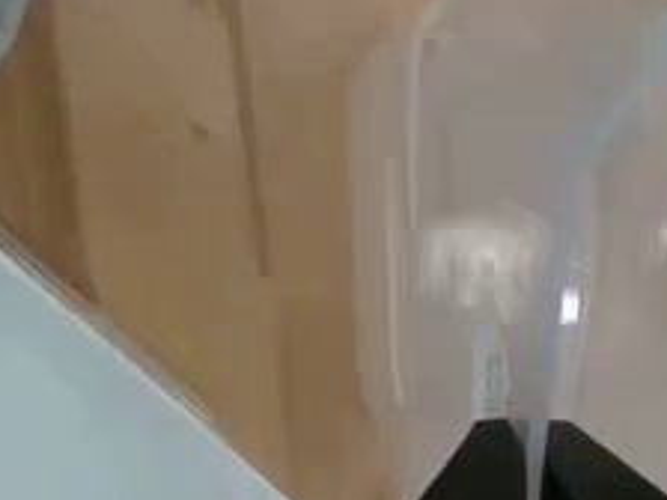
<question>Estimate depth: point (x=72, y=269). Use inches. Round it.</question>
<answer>10in.</answer>
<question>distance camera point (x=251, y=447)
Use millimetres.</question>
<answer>276mm.</answer>
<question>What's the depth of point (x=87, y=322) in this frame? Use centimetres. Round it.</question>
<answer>26cm.</answer>
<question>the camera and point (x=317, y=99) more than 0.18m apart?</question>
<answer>Yes.</answer>
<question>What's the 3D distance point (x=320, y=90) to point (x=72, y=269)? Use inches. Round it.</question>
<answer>3in.</answer>
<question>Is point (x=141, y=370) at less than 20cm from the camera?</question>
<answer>No.</answer>
